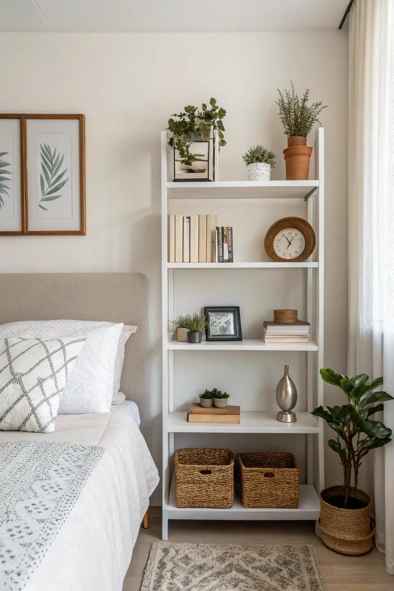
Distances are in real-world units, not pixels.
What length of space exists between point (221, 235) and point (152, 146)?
2.21ft

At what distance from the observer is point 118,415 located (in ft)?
6.67

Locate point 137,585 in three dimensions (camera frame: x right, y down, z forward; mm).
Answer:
(-238, 1168, 1883)

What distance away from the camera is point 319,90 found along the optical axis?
8.20ft

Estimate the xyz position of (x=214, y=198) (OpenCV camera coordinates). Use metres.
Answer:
(0.09, -0.52, 2.51)

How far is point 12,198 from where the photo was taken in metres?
2.56

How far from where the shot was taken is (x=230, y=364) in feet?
8.36

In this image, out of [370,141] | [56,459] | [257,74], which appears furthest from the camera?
[257,74]

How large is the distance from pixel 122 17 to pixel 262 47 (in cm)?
75

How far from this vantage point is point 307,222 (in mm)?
2316

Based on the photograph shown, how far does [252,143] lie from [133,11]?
2.88 ft

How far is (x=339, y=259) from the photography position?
2.51m

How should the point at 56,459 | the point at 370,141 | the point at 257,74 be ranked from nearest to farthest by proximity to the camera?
the point at 56,459 → the point at 370,141 → the point at 257,74

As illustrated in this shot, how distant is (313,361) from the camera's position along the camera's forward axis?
247 centimetres

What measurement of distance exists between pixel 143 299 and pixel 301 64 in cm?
152

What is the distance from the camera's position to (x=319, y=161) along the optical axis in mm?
2211

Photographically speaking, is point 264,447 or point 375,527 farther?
point 264,447

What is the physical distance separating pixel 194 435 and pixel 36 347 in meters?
1.06

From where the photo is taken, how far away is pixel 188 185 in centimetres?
223

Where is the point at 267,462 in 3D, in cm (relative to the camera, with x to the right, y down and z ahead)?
(37, 88, 245)

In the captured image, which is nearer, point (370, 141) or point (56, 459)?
point (56, 459)

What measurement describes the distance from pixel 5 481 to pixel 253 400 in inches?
59.4
